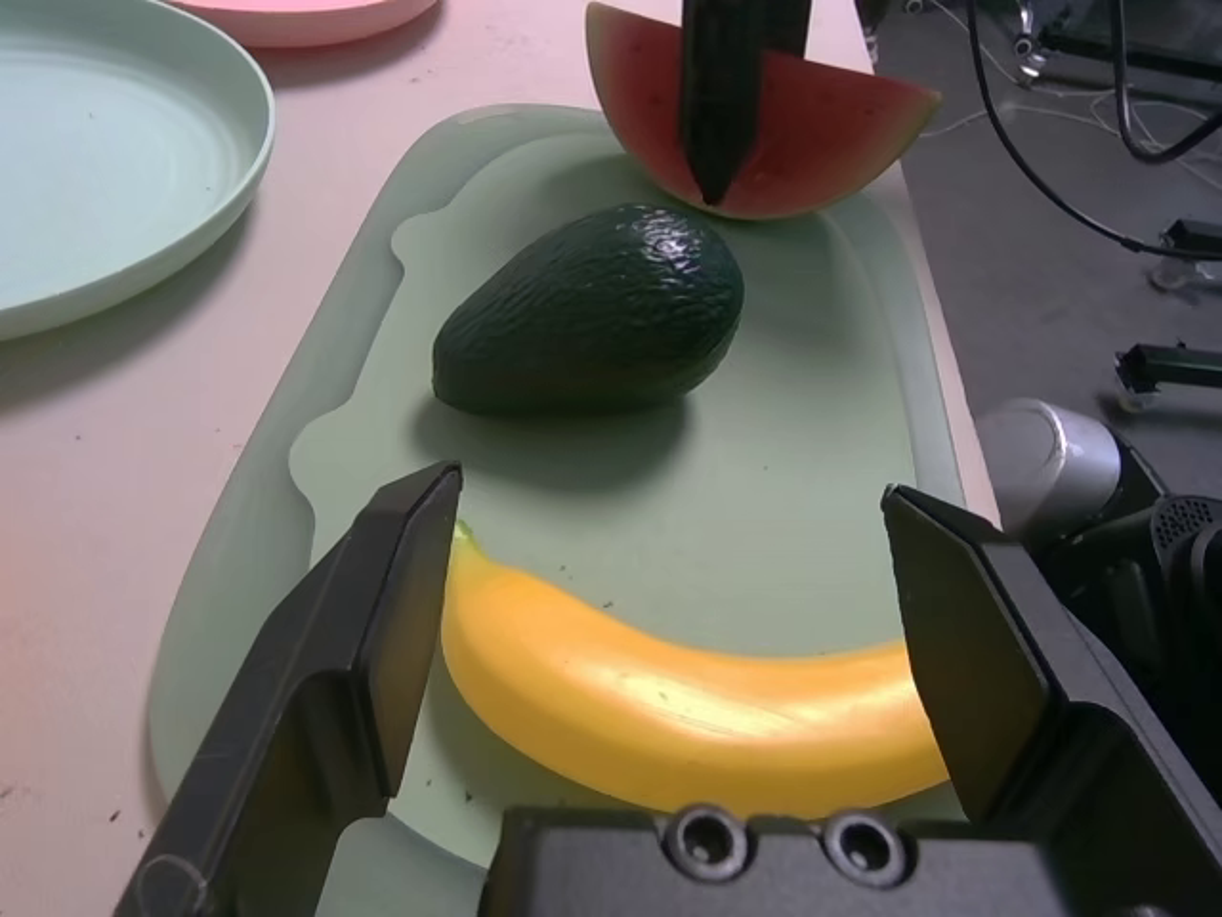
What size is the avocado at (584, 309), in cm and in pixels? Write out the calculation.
Physical size ≈ 8.3 cm
Endpoints: (457, 309), (739, 309)
Size in the image = 739 - 457 = 282 px
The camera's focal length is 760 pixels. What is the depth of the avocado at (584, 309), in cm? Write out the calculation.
Distance from the camera = focal length · physical size / size in the image = 760 · 8.3 / 282 = 22.4 cm
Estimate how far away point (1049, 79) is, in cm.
236.7
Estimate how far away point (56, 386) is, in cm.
22.6
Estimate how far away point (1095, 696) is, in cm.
7.8
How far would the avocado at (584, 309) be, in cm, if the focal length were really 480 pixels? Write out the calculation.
Distance from the camera = focal length · physical size / size in the image = 480 · 8.3 / 282 = 14.1 cm
